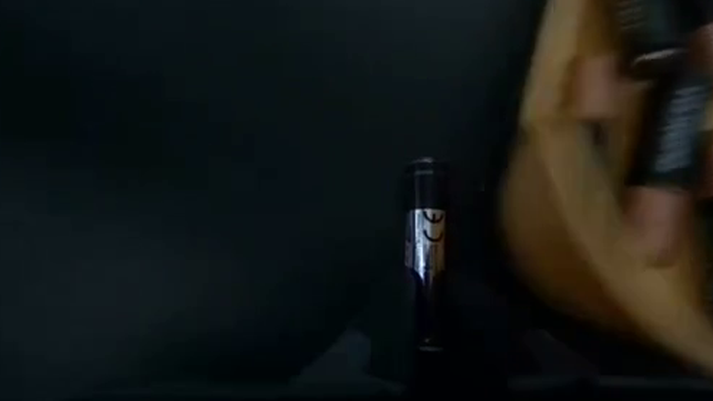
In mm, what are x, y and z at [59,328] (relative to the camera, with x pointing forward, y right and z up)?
(104, -65, -28)

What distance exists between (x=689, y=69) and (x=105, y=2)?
0.475 feet

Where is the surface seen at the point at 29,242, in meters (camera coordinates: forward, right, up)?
(0.108, -0.074, -0.009)

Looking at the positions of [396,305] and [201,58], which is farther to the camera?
[201,58]

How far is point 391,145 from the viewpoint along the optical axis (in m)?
0.111

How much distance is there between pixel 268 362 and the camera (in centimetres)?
10.2

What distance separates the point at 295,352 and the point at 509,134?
71 mm

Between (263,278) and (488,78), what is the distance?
7.2cm

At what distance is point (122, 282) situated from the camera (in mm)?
106

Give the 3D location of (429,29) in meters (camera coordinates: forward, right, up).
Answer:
(0.117, 0.018, 0.043)

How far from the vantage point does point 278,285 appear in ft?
0.345

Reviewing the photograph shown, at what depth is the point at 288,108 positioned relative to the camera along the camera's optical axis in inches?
4.45

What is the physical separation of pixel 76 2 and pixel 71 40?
0.011 m

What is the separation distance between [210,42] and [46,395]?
88 millimetres

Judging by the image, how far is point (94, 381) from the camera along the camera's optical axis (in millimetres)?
102

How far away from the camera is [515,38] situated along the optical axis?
116 mm

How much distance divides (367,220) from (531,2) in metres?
0.071

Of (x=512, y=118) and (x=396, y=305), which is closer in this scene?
(x=396, y=305)

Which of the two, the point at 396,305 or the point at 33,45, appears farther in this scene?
the point at 33,45

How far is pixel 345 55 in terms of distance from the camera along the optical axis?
0.379 ft

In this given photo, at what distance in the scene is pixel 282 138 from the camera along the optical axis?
0.367ft
